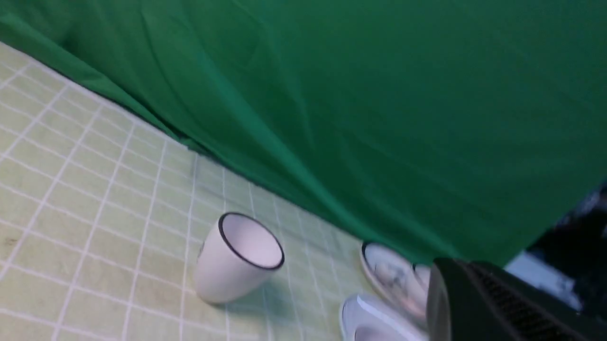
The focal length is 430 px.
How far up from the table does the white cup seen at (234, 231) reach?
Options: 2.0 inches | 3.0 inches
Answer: 3.0 inches
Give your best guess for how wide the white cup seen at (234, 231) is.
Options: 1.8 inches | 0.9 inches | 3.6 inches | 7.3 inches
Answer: 3.6 inches
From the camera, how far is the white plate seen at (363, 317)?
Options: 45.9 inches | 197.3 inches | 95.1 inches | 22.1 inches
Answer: 22.1 inches
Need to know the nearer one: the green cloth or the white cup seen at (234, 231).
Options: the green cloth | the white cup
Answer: the white cup
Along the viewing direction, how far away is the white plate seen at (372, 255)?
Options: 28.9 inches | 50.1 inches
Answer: 28.9 inches
